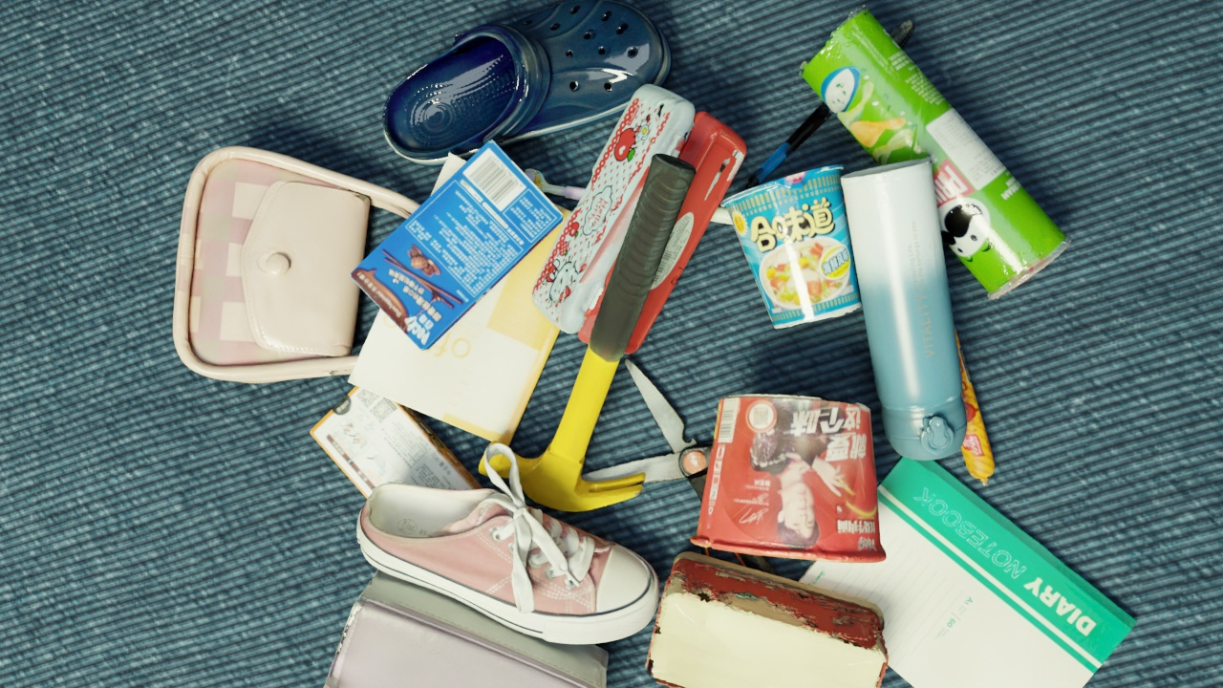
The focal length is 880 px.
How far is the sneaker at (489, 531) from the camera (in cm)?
66.1
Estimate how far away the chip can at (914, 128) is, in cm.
67.4
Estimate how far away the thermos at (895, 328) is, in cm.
65.0
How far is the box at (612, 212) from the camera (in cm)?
69.8
